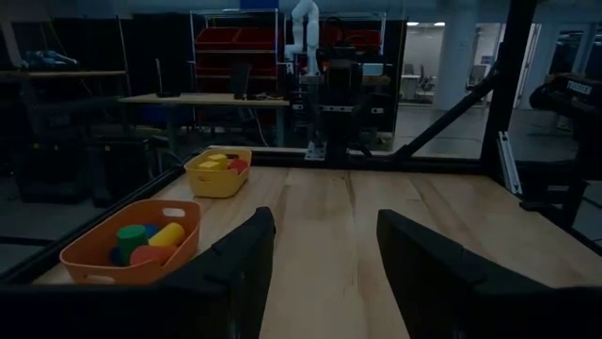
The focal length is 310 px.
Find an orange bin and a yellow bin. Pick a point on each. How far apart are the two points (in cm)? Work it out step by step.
Orange bin: pixel (85, 255), depth: about 33.8 cm
Yellow bin: pixel (213, 184), depth: about 57.4 cm
Gap in the image plane: about 10.5 cm
Depth gap = 57.4 - 33.8 = 23.6 cm
Distance = sqrt(gap in the image plane^2 + depth gap^2) = sqrt(10.5^2 + 23.6^2) = 25.8 cm
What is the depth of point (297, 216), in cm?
52.2
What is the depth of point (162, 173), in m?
0.67
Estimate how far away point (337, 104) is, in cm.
57.9
